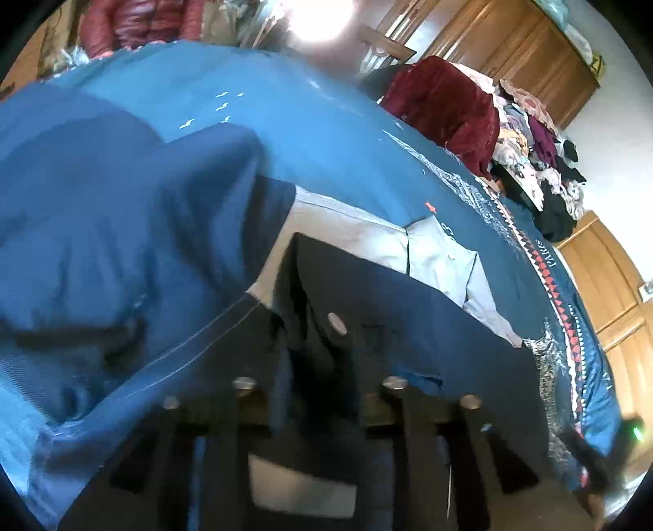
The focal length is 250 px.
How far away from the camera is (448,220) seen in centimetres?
37.9

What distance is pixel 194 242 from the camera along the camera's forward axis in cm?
13.5

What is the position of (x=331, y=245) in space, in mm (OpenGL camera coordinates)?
(4, 19, -176)

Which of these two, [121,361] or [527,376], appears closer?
[121,361]

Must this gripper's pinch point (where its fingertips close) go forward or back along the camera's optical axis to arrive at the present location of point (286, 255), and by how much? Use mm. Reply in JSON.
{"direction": "forward", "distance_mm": 29}

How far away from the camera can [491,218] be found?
2.000ft

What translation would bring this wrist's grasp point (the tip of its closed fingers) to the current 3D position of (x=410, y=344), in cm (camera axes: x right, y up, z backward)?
(5.7, -1.4, -2.6)

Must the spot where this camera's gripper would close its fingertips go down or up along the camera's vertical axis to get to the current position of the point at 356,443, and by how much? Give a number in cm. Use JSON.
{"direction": "down", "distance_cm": 4.9}

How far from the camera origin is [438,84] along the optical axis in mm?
903

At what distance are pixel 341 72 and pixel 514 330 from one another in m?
1.78

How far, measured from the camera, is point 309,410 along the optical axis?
0.354 ft

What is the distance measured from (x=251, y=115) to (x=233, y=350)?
268mm

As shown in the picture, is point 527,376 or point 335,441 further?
point 527,376

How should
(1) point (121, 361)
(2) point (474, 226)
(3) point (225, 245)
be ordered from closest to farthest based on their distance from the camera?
(1) point (121, 361), (3) point (225, 245), (2) point (474, 226)

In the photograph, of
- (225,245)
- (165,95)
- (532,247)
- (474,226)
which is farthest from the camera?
(532,247)

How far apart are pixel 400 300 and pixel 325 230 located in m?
0.08

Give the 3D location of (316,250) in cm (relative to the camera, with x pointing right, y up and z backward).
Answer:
(-0.6, 1.4, -16.5)

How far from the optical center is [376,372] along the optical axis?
0.08 m

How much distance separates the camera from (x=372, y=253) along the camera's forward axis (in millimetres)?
210

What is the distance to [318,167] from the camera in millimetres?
260

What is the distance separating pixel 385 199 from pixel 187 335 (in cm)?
26.7

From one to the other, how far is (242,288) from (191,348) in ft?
0.15

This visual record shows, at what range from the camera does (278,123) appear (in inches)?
10.61

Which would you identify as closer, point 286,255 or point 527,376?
point 286,255

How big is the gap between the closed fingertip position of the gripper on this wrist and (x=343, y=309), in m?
0.02

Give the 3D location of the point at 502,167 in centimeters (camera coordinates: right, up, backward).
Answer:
(102.4, 60.9, -110.0)

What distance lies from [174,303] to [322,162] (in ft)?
0.73
